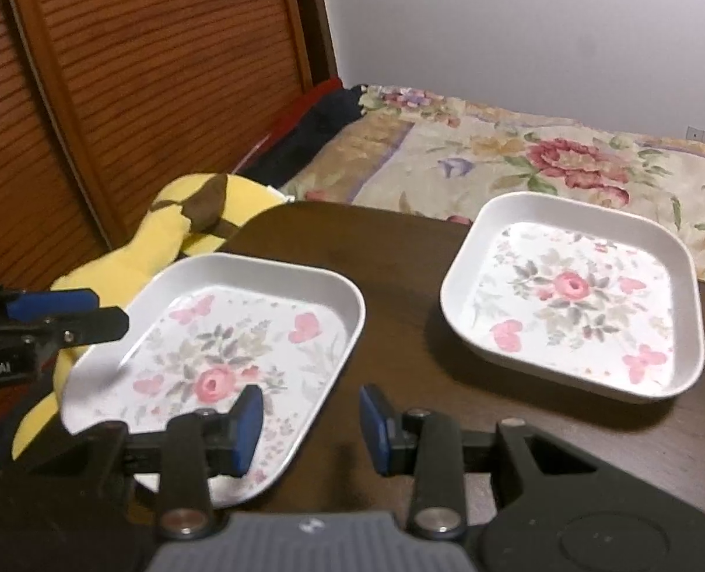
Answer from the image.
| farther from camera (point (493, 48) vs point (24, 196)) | point (493, 48) |
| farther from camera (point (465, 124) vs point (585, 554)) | point (465, 124) |
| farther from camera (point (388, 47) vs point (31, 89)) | point (388, 47) |
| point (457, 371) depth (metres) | 0.203 |
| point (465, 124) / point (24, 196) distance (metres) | 1.059 |
